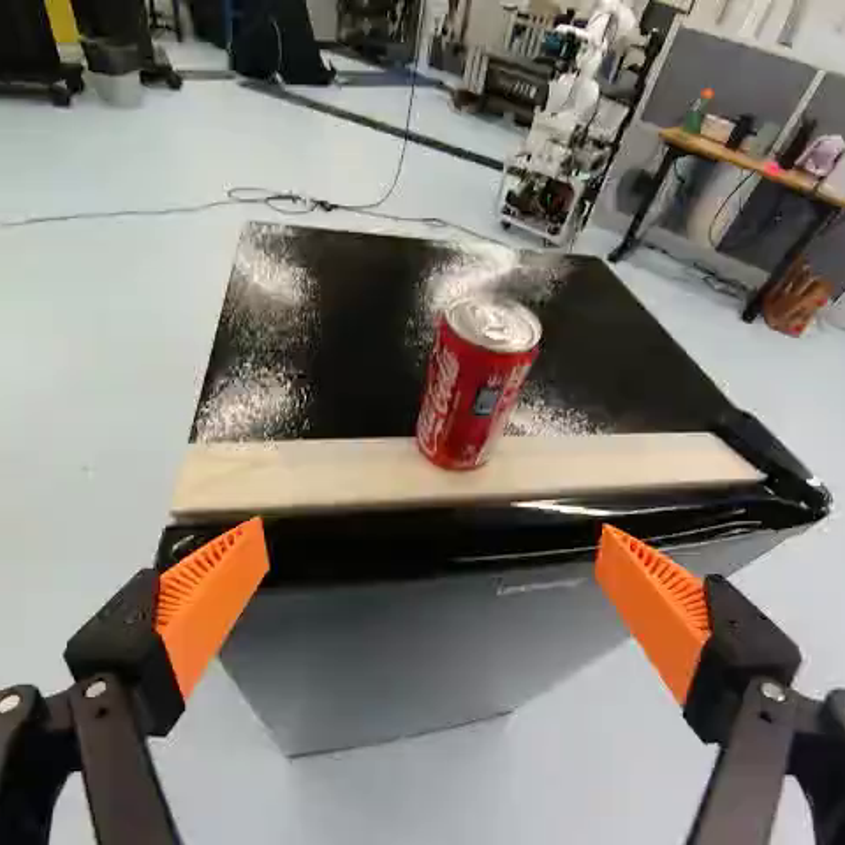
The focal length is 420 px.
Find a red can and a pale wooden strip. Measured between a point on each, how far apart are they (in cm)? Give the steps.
Red can: at (486, 338), depth ≈ 22.2 cm
Pale wooden strip: at (275, 476), depth ≈ 27.1 cm
Offset across the image ≈ 15.0 cm
Depth offset = 27.1 - 22.2 = 4.9 cm
Total distance = √(offset across the image² + depth offset²) = √(15.0² + 4.9²) = 15.8 cm
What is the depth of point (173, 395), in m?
1.295
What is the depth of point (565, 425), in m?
0.352
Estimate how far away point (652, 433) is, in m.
0.358
